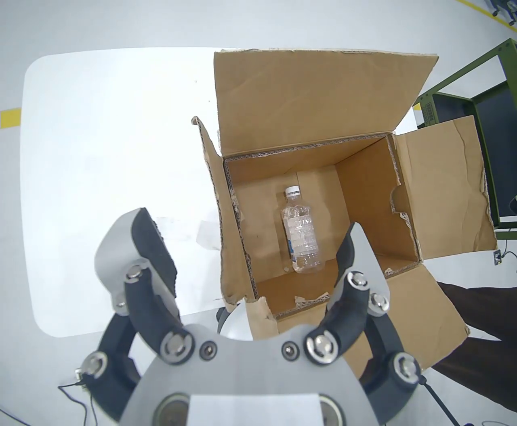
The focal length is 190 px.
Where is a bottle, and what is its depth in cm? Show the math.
Pixel: (301, 238)
Edges: (288, 187), (310, 271)
Size in the image = sqrt((310 - 288)^2 + (271 - 187)^2) = 87 px
Real size: about 18.2 cm
Distance from the camera = focal length * real size / size in the image = 190 * 18.2 / 87 = 39.7 cm
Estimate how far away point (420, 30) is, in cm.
135.6
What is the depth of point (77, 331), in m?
0.344
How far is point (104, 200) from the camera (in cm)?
37.4
